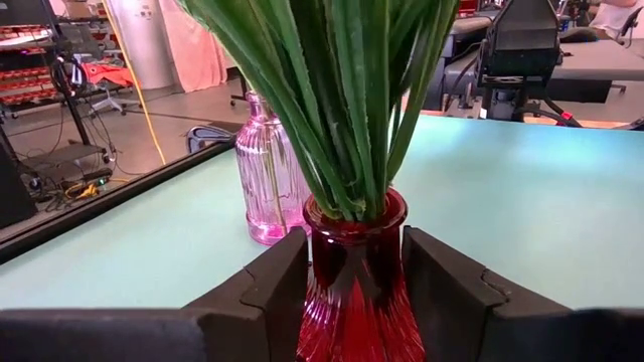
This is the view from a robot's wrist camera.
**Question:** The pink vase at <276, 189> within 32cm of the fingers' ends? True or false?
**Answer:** True

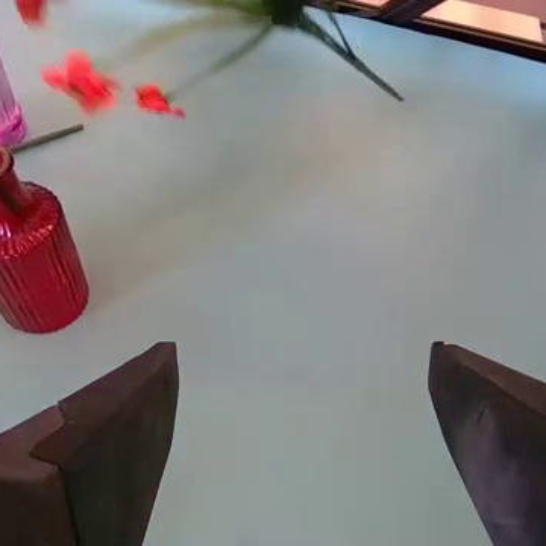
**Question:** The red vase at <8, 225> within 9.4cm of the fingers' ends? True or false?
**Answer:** False

